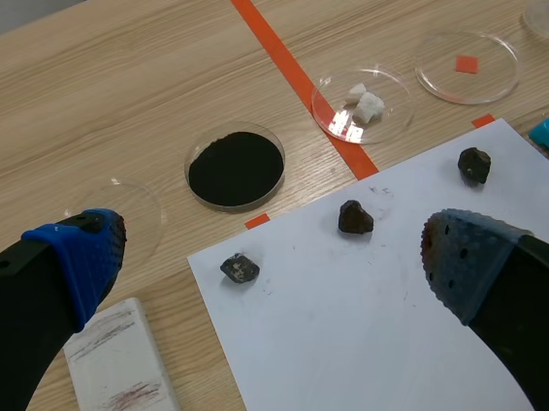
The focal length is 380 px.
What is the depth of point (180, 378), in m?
0.27
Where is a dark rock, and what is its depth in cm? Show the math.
Pixel: (353, 221)
Edges: (339, 217), (371, 217)
Size in pixels = 371 - 339 = 32 px
Physical size ≈ 2.3 cm
Depth = focal length × physical size / size in pixels = 380 × 2.3 / 32 = 27.3 cm
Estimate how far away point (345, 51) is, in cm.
38.7
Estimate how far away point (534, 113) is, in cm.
32.8
